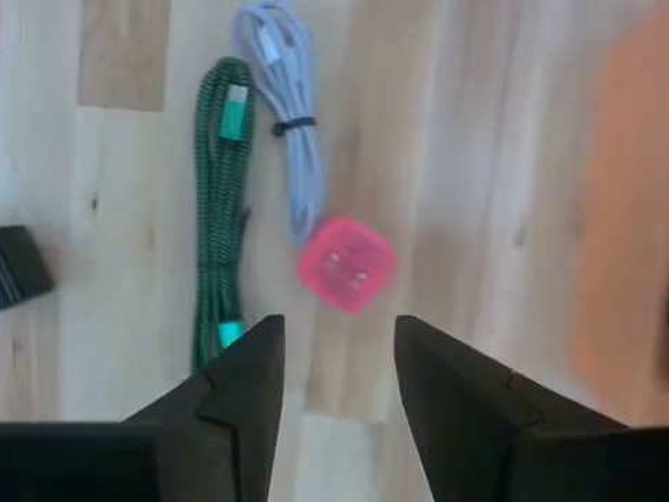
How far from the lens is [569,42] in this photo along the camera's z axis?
0.707ft

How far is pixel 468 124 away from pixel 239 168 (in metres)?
0.11

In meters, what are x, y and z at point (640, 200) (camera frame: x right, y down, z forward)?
(0.142, -0.024, 0.223)

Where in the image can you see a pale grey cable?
(286, 103)

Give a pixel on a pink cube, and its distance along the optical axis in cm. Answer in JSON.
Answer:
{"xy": [344, 262], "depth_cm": 19.0}

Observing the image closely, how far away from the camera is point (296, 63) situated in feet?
0.67

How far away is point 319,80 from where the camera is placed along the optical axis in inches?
8.63

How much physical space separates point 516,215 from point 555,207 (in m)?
0.02

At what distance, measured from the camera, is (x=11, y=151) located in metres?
0.23

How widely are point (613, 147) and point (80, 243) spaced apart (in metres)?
0.27

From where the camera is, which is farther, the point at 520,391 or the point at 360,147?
the point at 360,147

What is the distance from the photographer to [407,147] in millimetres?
222

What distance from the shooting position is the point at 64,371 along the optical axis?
0.784 ft

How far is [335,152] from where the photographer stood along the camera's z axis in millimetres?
223

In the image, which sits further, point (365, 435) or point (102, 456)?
point (365, 435)

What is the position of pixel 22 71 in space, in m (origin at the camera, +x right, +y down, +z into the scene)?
(-0.160, -0.092, 0.221)

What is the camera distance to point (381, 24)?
0.708 feet

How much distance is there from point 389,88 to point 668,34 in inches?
4.89

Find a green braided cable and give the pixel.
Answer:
[216, 209]
